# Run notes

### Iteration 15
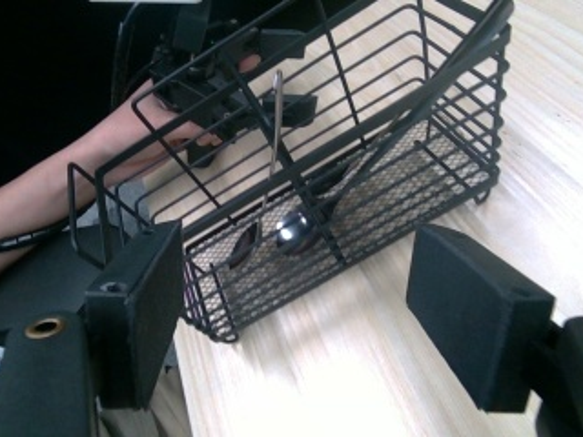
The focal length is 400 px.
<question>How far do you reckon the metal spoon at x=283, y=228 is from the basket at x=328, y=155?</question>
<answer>About 8.6 cm</answer>
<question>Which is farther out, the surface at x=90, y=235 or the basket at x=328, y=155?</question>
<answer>The surface at x=90, y=235</answer>
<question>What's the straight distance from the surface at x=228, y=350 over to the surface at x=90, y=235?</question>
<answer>About 16.4 cm</answer>
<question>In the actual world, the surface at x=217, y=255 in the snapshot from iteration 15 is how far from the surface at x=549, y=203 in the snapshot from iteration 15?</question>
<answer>About 23.0 cm</answer>
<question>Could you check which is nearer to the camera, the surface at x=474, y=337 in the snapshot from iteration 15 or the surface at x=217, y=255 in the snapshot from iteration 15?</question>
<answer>The surface at x=474, y=337 in the snapshot from iteration 15</answer>

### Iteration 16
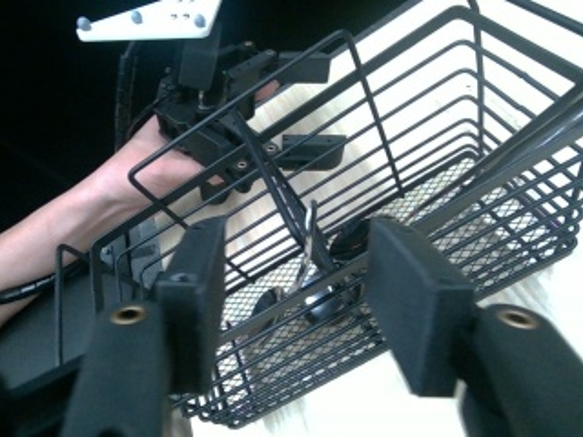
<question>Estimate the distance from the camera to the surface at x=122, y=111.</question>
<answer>About 28.7 cm</answer>
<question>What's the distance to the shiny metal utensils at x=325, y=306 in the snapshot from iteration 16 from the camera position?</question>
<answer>About 23.1 cm</answer>

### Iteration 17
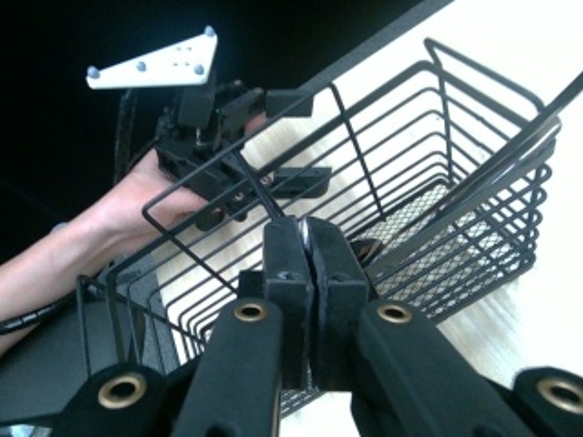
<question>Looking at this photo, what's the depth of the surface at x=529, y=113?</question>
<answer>About 31.3 cm</answer>
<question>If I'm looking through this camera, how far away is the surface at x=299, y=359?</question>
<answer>About 8.2 cm</answer>
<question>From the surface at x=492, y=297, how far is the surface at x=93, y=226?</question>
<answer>About 28.8 cm</answer>
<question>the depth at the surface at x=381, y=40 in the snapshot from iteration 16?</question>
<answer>About 37.3 cm</answer>
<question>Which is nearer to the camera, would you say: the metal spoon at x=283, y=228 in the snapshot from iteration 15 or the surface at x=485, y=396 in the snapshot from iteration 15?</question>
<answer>The surface at x=485, y=396 in the snapshot from iteration 15</answer>
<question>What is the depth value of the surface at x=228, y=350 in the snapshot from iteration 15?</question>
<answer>About 27.8 cm</answer>
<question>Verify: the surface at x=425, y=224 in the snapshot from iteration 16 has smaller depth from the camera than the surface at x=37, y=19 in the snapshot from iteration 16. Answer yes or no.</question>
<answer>Yes</answer>
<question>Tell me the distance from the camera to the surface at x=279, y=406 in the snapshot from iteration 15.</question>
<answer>About 24.8 cm</answer>
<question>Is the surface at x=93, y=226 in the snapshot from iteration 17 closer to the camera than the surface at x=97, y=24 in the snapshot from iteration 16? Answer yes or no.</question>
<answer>No</answer>
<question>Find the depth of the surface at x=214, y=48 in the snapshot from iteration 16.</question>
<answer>About 23.5 cm</answer>
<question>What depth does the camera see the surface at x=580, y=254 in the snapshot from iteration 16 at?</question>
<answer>About 22.6 cm</answer>
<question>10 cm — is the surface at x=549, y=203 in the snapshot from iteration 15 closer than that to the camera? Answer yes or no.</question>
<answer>No</answer>
